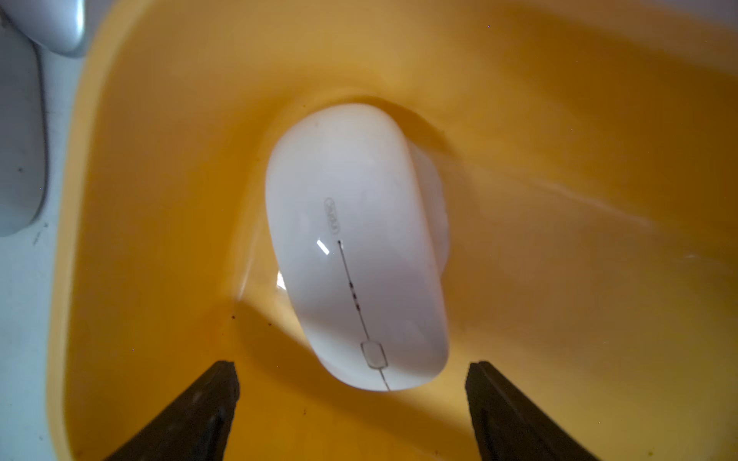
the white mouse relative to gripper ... left: 0 centimetres, up: 4 centimetres, forward: 2 centimetres
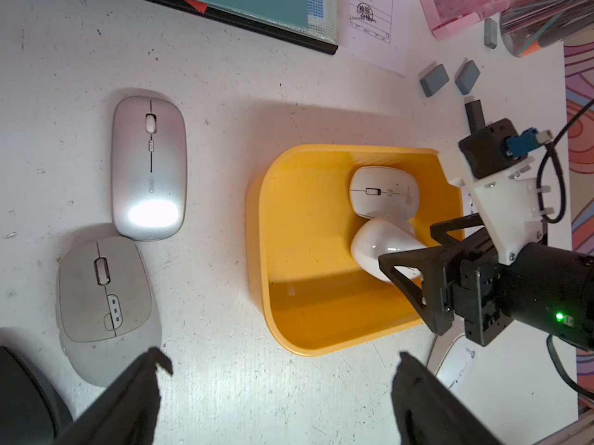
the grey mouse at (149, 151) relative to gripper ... left: 10 centimetres, up: 1 centimetre, forward: 17 centimetres
